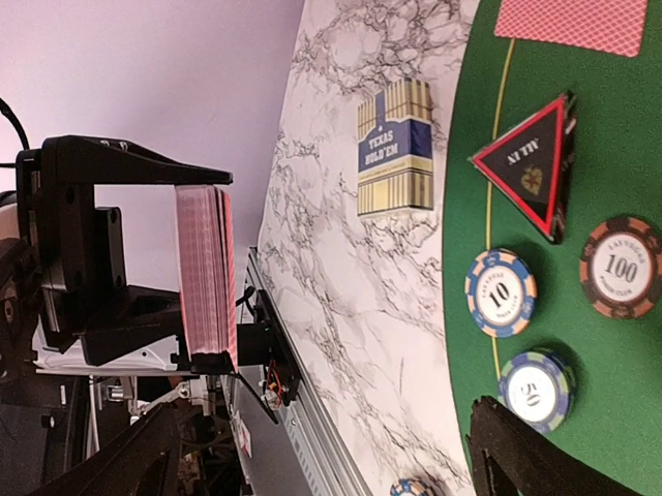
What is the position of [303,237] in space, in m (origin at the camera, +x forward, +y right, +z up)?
(0.422, -0.023, 0.010)

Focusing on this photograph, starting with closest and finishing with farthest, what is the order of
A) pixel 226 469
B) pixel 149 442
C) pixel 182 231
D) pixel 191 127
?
pixel 149 442
pixel 182 231
pixel 191 127
pixel 226 469

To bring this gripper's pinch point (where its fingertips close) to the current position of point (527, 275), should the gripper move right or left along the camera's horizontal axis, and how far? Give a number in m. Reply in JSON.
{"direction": "right", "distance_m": 0.088}

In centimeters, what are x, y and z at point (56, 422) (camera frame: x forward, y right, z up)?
(328.9, -341.6, -226.9)

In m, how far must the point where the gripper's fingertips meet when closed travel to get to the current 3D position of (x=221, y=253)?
0.07

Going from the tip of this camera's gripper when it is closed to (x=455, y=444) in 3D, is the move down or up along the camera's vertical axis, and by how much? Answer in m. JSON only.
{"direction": "down", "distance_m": 0.070}

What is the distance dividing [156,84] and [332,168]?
343 millimetres

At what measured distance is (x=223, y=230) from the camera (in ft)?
0.39

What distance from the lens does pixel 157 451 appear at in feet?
0.25

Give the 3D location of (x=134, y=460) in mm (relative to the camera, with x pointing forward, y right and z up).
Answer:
(66, -44, -51)

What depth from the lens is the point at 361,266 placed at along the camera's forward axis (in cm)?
29.9

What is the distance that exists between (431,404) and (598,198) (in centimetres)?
15.9

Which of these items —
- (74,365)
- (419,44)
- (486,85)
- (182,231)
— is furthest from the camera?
(74,365)

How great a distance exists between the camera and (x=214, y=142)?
1.821ft

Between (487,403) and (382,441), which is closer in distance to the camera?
(487,403)

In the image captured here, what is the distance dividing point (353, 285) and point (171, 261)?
1.470ft

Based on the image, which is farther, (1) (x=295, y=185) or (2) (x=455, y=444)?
(1) (x=295, y=185)

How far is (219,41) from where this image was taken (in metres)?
0.48

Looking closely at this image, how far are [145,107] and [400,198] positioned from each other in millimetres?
465

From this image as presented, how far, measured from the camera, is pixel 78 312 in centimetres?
15.2

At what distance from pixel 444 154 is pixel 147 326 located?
0.635 feet

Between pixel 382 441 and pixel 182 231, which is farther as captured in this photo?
pixel 382 441

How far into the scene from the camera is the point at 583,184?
12.3 cm

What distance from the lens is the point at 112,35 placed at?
16.26 inches

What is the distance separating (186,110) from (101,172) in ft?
1.46

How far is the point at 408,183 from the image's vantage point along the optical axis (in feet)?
0.70

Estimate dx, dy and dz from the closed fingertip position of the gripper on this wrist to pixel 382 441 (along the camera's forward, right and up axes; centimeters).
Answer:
(15.9, 4.6, -10.5)
